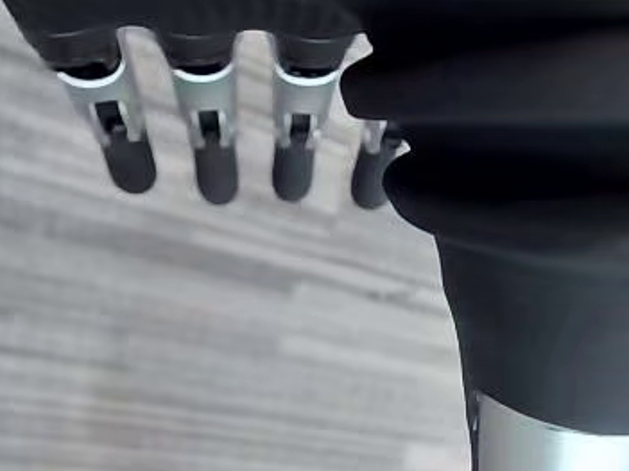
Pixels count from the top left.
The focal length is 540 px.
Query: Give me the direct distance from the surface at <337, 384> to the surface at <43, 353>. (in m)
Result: about 0.355 m
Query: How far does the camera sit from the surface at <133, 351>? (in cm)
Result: about 57.4 cm
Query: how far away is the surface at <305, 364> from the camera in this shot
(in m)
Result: about 0.667 m
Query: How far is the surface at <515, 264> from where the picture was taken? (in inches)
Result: about 3.1 in
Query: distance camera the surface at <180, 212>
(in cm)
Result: about 60.2 cm
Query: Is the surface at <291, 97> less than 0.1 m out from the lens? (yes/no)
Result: no
